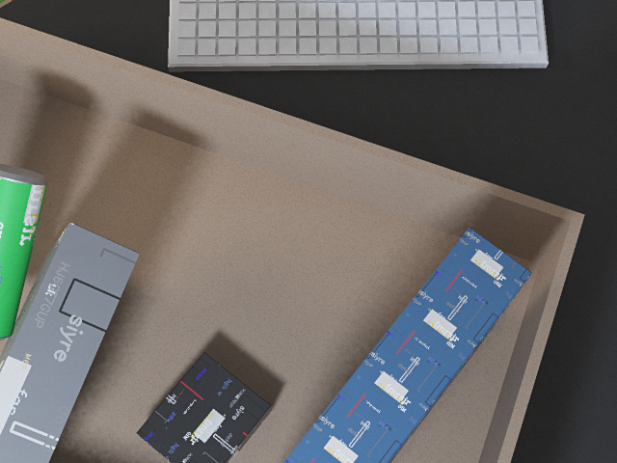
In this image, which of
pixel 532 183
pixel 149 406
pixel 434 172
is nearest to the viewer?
pixel 434 172

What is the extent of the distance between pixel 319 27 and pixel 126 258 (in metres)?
0.333

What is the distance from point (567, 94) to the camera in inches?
40.25

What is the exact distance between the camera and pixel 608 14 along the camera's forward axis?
105.0 centimetres

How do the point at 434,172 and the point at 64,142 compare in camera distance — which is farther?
the point at 64,142

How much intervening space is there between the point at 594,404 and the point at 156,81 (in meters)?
0.461

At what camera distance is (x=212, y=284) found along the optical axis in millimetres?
957

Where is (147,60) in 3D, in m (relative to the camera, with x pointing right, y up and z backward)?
(-0.154, 0.163, -1.031)

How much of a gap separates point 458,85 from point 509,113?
0.180ft

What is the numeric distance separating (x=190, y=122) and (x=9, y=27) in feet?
0.559

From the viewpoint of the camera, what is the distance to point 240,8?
3.380 feet

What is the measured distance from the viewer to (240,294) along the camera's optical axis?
95.4 cm

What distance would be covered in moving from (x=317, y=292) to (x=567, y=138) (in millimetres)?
277

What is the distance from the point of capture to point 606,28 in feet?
3.428

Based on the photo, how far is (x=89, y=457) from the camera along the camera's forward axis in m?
0.908

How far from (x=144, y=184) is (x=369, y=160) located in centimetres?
22.5

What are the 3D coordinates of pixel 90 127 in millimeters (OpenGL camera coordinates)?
(-203, 96, -1005)

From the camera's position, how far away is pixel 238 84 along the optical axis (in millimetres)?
1023

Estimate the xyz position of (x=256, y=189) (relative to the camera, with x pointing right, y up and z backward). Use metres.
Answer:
(-0.047, 0.038, -0.986)

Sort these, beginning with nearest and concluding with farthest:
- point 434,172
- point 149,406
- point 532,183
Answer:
point 434,172 → point 149,406 → point 532,183

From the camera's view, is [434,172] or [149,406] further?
[149,406]

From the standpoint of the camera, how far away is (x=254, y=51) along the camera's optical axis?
1.015 m

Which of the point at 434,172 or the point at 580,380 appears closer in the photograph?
the point at 434,172
